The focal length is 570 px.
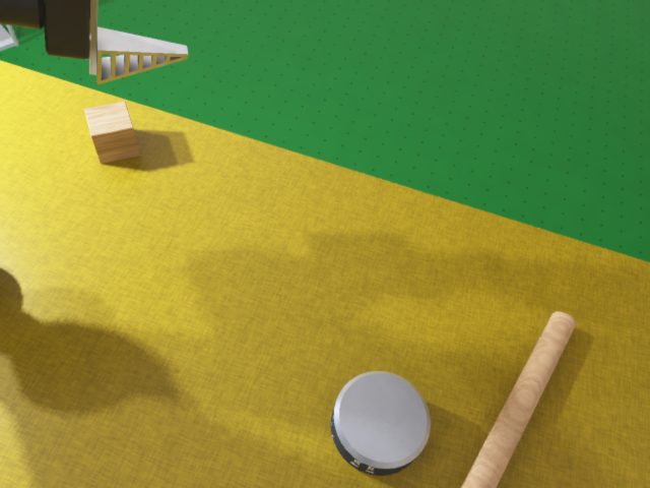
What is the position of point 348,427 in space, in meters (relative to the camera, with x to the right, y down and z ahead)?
(0.020, 0.156, 0.486)

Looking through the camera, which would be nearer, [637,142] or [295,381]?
[295,381]

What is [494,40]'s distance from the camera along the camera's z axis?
2103 mm

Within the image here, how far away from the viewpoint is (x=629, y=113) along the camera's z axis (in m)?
1.942

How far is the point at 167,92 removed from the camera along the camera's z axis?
1793 mm

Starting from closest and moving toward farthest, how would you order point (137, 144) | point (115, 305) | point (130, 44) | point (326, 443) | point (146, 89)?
point (130, 44)
point (326, 443)
point (115, 305)
point (137, 144)
point (146, 89)

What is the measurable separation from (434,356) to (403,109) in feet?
4.594

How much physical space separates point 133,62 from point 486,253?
414 mm

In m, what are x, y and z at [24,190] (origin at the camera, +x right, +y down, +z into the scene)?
(-0.332, -0.059, 0.634)

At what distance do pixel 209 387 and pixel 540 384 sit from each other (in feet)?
1.013

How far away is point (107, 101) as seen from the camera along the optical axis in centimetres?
72.3

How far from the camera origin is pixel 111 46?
470mm

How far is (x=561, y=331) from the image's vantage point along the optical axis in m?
0.568

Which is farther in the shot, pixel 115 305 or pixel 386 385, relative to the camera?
pixel 115 305

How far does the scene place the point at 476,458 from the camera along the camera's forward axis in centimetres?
50.3

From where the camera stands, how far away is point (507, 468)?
1.686ft

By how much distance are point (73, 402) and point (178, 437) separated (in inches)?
3.95

